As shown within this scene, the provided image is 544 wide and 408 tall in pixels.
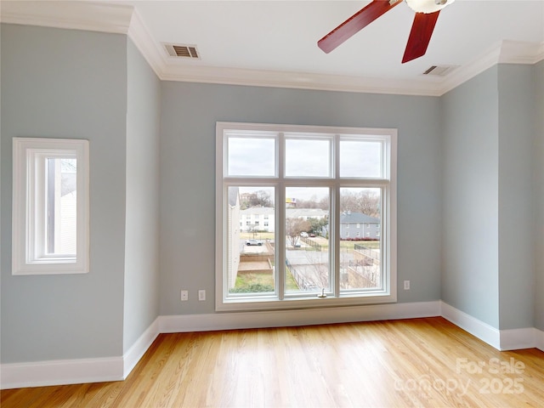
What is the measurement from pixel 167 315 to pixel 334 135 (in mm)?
2716

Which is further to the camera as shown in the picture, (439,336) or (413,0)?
(439,336)

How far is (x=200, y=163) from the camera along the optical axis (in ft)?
8.59

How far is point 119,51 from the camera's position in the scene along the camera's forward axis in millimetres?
1872

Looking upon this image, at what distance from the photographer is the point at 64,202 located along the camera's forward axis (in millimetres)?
1882

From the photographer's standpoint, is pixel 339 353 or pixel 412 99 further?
pixel 412 99

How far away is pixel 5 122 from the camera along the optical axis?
68.9 inches

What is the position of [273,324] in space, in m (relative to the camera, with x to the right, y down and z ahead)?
(0.01, 1.33, 2.69)

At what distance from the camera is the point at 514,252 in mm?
2299

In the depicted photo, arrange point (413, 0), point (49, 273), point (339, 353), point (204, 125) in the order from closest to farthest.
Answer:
1. point (413, 0)
2. point (49, 273)
3. point (339, 353)
4. point (204, 125)

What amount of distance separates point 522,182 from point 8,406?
4.46 metres

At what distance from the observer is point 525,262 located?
7.59 feet

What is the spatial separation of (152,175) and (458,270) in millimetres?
3436

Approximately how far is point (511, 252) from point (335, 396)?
6.90 ft

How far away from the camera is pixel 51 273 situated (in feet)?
5.90

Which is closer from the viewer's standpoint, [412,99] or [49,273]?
[49,273]

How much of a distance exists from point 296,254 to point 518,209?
86.0 inches

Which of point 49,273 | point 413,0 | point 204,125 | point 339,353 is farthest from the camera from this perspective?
point 204,125

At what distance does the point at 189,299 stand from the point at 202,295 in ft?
0.48

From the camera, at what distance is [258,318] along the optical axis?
8.78ft

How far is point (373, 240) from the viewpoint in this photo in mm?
2949

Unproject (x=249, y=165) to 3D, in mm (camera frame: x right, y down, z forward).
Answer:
(-256, -440, 2766)

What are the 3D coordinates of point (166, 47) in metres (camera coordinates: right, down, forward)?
(-0.97, -1.44, 2.22)
